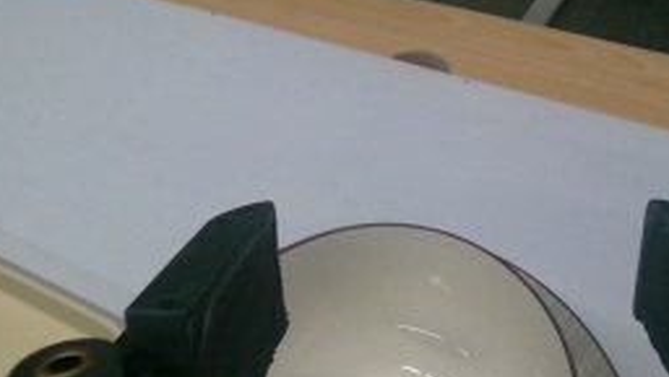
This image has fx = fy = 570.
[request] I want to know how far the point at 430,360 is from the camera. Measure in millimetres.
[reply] 224 millimetres.
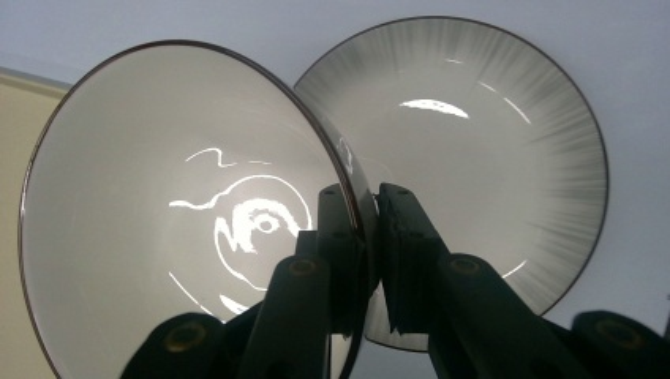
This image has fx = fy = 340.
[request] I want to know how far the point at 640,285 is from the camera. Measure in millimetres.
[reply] 194 millimetres.
